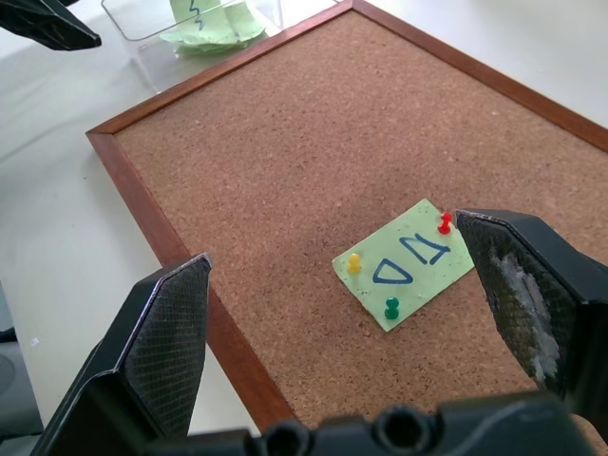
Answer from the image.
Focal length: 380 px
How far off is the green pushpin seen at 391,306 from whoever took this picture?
8.1 in.
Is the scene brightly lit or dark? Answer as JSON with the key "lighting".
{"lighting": "bright"}
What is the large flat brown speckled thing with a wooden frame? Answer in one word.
Corkboard
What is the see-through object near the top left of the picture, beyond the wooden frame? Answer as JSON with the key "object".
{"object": "clear plastic box"}
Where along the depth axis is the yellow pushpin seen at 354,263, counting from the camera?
8.7 in.
